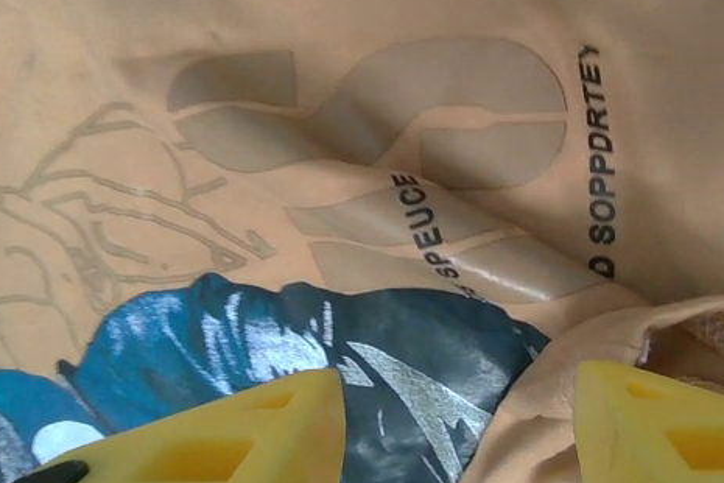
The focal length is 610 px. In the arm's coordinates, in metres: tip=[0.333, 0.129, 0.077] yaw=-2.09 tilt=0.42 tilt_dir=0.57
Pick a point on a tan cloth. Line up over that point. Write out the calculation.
Tan cloth: at (240, 7)
Where the gripper would land: (545, 254)
Gap right in the image ≈ -0.083 m
Gap up in the image ≈ 0.059 m
Image right, in the arm's axes = (cos(yaw), sin(yaw)) = (cos(-2.09), sin(-2.09)) = (-0.496, -0.868)
Image up, in the arm's axes = (-sin(yaw), cos(yaw)) = (0.868, -0.496)
Move = gap right × image right + gap up × image up = -0.083 × (-0.496, -0.868) + 0.059 × (0.868, -0.496) = (0.092, 0.043) m
Target = tip + move = (0.333, 0.129) + (0.092, 0.043) = (0.425, 0.172) m
Distance to move = √(0.092² + 0.043²) = 0.102 m
Already lined up (within 0.02 m)? 0.102 ≥ 0.02, so no
